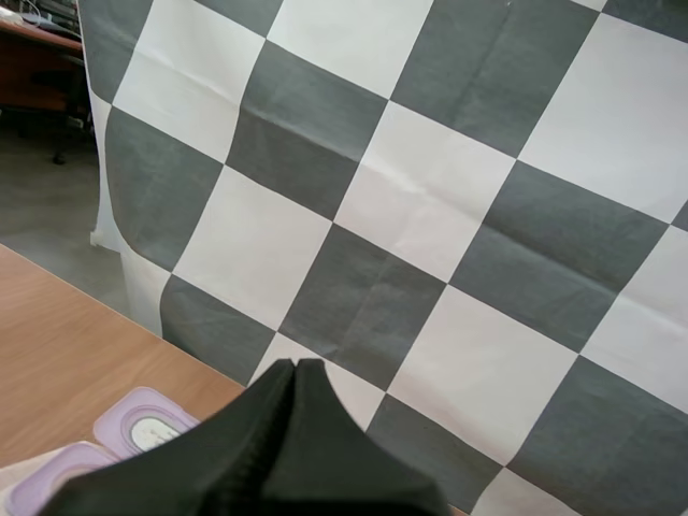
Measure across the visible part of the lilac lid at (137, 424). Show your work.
Physical span: about 6.3 cm
Opposite edges: (106, 446), (172, 402)
Span in the image = sqrt((172 - 106)^2 + (446 - 402)^2) = 79 px
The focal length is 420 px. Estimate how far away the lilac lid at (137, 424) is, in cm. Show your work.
Depth = focal length * physical span / span in the image = 420 * 6.3 / 79 = 33.5 cm
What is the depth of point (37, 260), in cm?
160.6
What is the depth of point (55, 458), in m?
0.27
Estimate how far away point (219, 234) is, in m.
0.53
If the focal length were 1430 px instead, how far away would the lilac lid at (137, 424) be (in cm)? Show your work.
Depth = focal length * physical span / span in the image = 1430 * 6.3 / 79 = 114.0 cm
